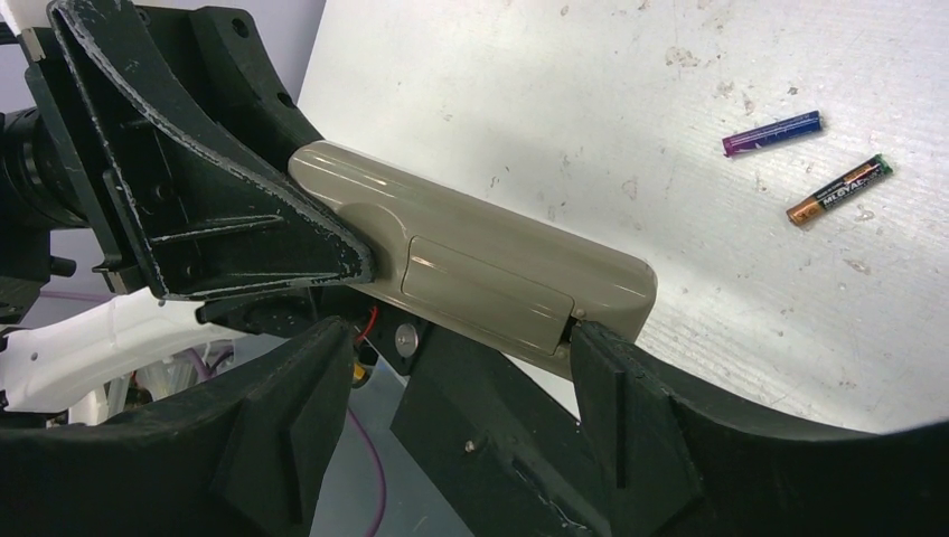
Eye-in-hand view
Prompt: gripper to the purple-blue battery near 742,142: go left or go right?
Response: Right.

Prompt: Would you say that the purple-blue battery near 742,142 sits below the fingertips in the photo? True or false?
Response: False.

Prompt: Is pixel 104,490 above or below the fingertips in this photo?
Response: Below.

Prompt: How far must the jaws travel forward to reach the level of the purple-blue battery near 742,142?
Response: 128 millimetres.

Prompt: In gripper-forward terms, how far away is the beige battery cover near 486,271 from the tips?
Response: 14 millimetres.

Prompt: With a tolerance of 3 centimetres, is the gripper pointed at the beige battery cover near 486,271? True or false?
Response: True.

